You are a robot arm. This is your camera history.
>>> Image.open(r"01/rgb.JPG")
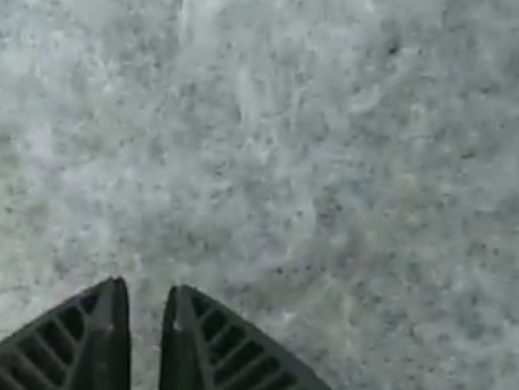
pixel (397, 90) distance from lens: 14.6 centimeters
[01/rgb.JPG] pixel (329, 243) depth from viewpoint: 14.3 centimeters
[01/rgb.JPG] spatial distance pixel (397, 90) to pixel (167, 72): 4.1 centimeters
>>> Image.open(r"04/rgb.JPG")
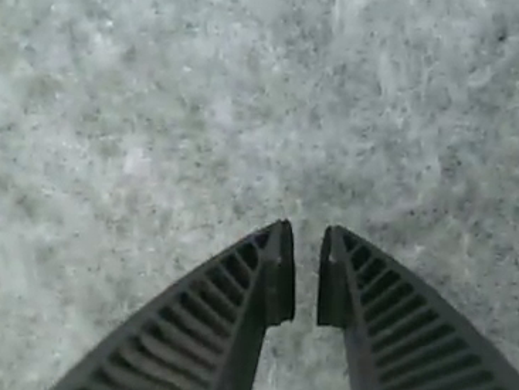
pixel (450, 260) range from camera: 13.6 centimeters
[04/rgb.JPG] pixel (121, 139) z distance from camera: 14.8 centimeters
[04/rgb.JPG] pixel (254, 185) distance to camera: 14.3 centimeters
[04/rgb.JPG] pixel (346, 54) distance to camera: 14.2 centimeters
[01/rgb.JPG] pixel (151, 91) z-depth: 14.3 centimeters
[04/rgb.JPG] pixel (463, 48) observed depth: 13.8 centimeters
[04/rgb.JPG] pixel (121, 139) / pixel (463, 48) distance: 8.0 centimeters
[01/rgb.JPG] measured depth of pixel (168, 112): 14.3 centimeters
